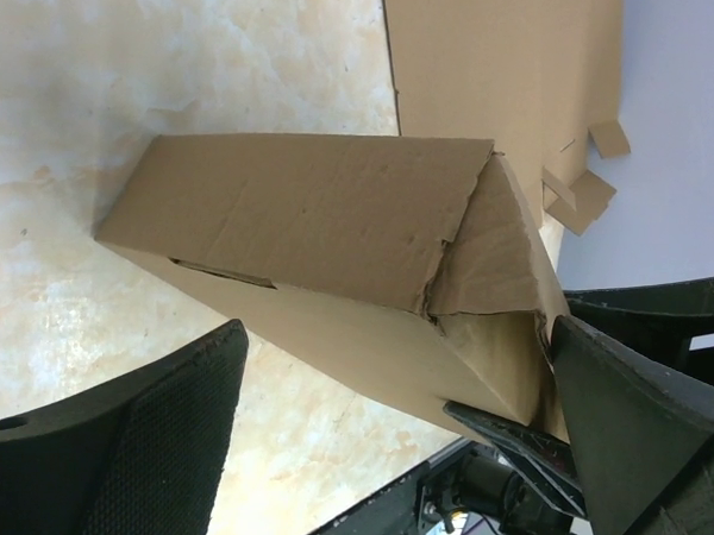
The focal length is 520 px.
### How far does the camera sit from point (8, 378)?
23.5 centimeters

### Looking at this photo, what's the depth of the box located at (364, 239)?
16.0 centimeters

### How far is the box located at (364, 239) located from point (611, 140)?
74.4 centimeters

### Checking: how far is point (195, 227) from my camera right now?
21.1 centimeters

